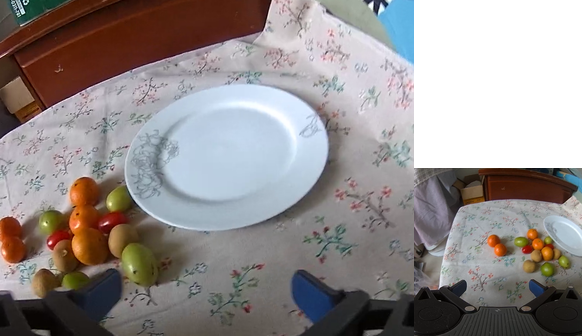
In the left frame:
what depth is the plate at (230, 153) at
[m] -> 0.288
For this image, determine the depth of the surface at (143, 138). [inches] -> 12.6
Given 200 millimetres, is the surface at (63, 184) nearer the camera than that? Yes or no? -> No.
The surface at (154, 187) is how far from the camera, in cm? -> 26.9
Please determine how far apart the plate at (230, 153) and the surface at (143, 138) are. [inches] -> 4.0
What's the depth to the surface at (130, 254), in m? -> 0.210
